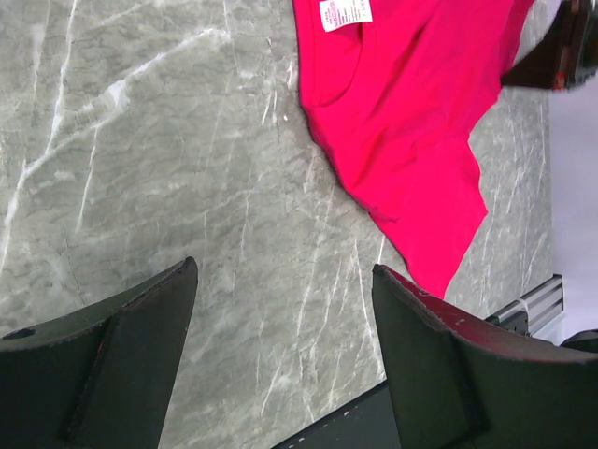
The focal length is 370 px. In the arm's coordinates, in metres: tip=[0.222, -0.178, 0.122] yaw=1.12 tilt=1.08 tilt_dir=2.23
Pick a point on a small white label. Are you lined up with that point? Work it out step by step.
Small white label: pixel (339, 13)
Spot straight below the gripper: (178, 257)
Error right in the picture ≈ 0.120 m
Error up in the picture ≈ 0.198 m
Picture right, in the arm's axes = (cos(yaw), sin(yaw)) = (cos(1.12), sin(1.12)) = (0.436, 0.900)
Picture up, in the arm's axes = (-sin(yaw), cos(yaw)) = (-0.900, 0.436)
Move = error right * picture right + error up * picture up = 0.120 * (0.436, 0.900) + 0.198 * (-0.900, 0.436) = (-0.126, 0.194) m
Target = tip + move = (0.222, -0.178) + (-0.126, 0.194) = (0.096, 0.016) m
Length of the move = sqrt((-0.126)^2 + 0.194^2) = 0.231 m
Lined up (within 0.02 m)? 0.231 >= 0.02, so no
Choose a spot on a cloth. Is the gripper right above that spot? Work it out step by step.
Cloth: pixel (397, 88)
Spot straight below the gripper: (178, 257)
Error right in the picture ≈ 0.210 m
Error up in the picture ≈ 0.161 m
Picture right, in the arm's axes = (cos(yaw), sin(yaw)) = (cos(1.12), sin(1.12)) = (0.436, 0.900)
Picture up, in the arm's axes = (-sin(yaw), cos(yaw)) = (-0.900, 0.436)
Move = error right * picture right + error up * picture up = 0.210 * (0.436, 0.900) + 0.161 * (-0.900, 0.436) = (-0.053, 0.259) m
Target = tip + move = (0.222, -0.178) + (-0.053, 0.259) = (0.169, 0.081) m
Length of the move = sqrt((-0.053)^2 + 0.259^2) = 0.264 m
Lined up (within 0.02 m)? 0.264 >= 0.02, so no
